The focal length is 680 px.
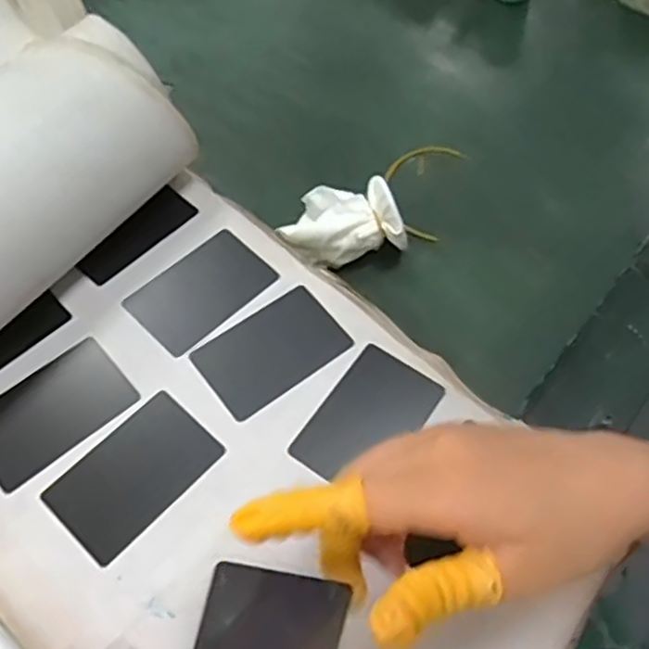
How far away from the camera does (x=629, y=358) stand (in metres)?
0.460

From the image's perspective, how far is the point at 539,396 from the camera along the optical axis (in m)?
0.447

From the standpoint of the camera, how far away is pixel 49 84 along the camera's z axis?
397 millimetres

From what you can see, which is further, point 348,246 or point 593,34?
point 593,34

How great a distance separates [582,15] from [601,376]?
0.374m

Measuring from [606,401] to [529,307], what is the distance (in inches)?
3.21

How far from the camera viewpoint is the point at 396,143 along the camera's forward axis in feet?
1.799

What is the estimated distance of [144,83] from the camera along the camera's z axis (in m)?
0.407

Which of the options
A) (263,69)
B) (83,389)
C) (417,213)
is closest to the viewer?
(83,389)

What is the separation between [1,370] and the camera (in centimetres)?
39.2

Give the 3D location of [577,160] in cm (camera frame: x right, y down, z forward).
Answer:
(20.0, -13.0, 53.8)

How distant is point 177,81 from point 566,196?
33.2cm

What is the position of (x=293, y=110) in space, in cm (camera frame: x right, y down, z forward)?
(-2.6, -17.6, 55.7)

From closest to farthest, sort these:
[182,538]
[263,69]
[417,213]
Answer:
1. [182,538]
2. [417,213]
3. [263,69]

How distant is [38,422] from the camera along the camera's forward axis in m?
0.373

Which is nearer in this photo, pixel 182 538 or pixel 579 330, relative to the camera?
pixel 182 538

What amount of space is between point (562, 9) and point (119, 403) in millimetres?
540

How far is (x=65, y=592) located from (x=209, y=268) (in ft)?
0.665

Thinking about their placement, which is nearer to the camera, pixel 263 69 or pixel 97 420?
pixel 97 420

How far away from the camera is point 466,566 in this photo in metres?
0.249

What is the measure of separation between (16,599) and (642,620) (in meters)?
1.028

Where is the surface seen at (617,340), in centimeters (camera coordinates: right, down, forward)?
(20.1, 1.1, 46.7)

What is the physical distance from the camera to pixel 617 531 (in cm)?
26.7
